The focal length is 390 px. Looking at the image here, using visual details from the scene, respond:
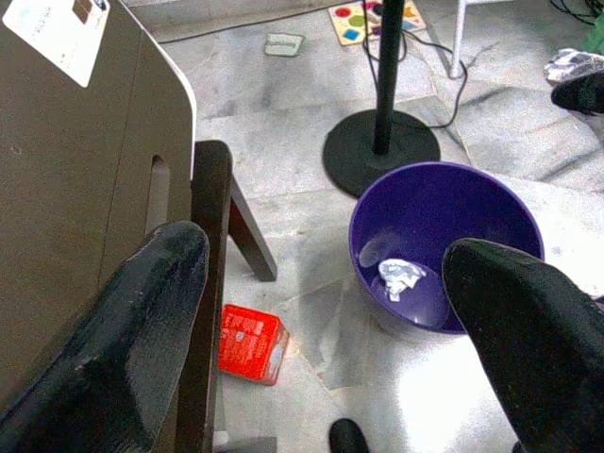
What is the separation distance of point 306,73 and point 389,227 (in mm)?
626

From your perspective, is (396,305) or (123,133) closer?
(123,133)

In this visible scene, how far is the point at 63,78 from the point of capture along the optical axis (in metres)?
0.22

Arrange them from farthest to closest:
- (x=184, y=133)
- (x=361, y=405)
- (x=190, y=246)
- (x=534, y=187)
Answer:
(x=534, y=187)
(x=361, y=405)
(x=184, y=133)
(x=190, y=246)

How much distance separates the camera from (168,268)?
7.3 centimetres

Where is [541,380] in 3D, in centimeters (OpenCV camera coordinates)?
(4.1, 2.7, 6.6)

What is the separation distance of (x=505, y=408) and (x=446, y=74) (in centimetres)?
114.4

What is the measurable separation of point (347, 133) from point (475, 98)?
14.09 inches

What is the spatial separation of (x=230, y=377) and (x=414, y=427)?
1.180ft

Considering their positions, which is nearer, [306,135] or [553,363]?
[553,363]

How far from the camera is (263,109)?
1.07 m

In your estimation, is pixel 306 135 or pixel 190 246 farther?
pixel 306 135

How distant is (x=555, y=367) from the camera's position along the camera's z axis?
0.06m

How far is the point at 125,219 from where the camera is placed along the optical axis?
243 millimetres

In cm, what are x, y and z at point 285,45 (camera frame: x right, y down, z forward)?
(-5.5, -56.3, 118.6)

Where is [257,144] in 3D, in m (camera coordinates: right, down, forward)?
(-0.123, -0.218, 1.018)

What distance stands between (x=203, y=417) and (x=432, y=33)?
1.19 m

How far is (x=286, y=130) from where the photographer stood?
1.03 m

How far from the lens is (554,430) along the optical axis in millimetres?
64

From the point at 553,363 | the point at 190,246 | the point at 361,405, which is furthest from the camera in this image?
the point at 361,405

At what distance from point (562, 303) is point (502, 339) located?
0.055 ft

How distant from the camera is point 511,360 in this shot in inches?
2.93

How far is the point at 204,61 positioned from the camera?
1196mm
